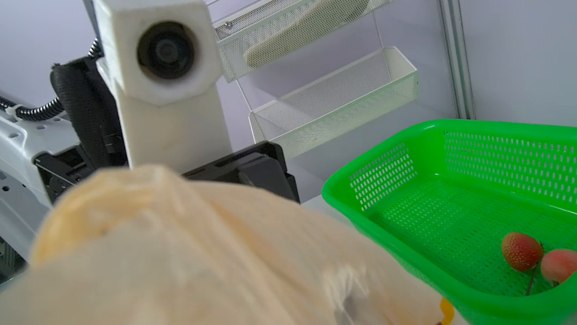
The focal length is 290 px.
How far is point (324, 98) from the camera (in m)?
0.625
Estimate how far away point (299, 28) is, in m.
0.485
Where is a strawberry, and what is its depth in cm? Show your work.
Location: (521, 251)
Edges: (510, 266), (530, 237)
Apparent span = √((530 − 510)² + (266 − 237)²) = 35 px
Physical span ≈ 3.8 cm
Depth = focal length × physical span ÷ apparent span = 290 × 3.8 ÷ 35 = 31.5 cm
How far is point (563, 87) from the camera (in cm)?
45.6
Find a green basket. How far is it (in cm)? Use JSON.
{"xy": [575, 131], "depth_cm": 33.8}
